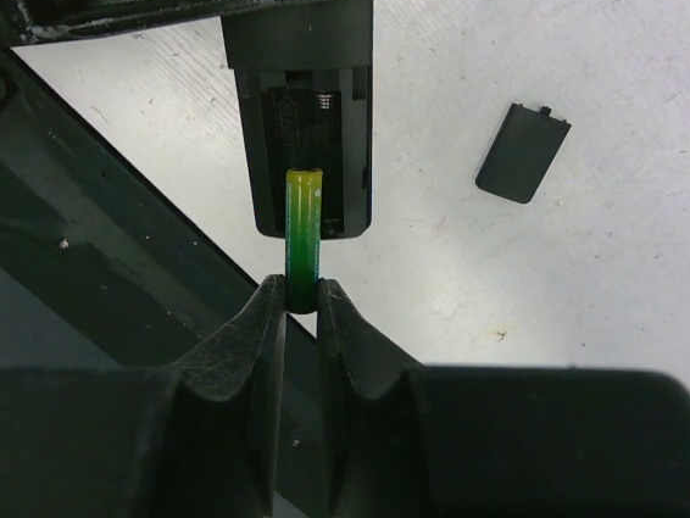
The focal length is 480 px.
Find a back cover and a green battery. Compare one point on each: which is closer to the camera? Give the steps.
Back cover: pixel (522, 152), depth ≈ 29.7 cm
Green battery: pixel (302, 232), depth ≈ 13.6 cm
Depths: 13.6 < 29.7
Closer: green battery
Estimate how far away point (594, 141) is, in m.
0.30
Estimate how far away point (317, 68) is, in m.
0.12
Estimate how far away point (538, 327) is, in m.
0.35
